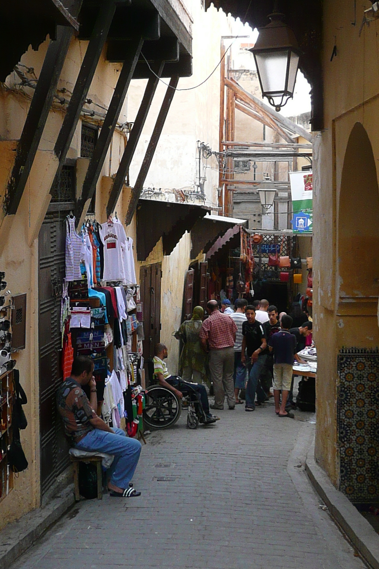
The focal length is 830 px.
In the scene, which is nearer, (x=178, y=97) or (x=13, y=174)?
(x=13, y=174)

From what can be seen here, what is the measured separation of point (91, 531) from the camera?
7575 mm

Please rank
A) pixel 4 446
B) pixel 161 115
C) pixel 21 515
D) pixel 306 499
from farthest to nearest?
pixel 161 115, pixel 306 499, pixel 21 515, pixel 4 446

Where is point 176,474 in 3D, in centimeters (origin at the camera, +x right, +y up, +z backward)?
(-16, -219, -984)

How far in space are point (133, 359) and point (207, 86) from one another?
13.3 meters

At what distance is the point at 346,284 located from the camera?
9003 millimetres

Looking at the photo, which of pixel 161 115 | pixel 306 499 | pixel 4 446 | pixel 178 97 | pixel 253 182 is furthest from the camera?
pixel 253 182

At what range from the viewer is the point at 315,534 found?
25.4ft

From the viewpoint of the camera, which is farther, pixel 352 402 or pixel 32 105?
pixel 352 402

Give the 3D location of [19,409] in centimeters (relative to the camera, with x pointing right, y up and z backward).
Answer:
(-139, -101, -678)

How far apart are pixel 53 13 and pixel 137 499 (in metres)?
5.25

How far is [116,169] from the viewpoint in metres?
11.8

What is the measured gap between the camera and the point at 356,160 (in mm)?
8575

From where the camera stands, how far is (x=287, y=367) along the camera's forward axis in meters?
14.2

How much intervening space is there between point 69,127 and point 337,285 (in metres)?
3.33

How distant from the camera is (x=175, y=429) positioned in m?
13.0

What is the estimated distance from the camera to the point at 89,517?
805cm

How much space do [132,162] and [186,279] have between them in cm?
556

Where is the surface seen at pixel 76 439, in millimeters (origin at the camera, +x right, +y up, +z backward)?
(-1136, -1546, -8420)

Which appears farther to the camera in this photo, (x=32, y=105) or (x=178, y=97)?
(x=178, y=97)

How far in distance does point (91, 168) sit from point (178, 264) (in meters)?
9.04

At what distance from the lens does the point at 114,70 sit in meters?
11.6

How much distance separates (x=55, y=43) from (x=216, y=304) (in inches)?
354
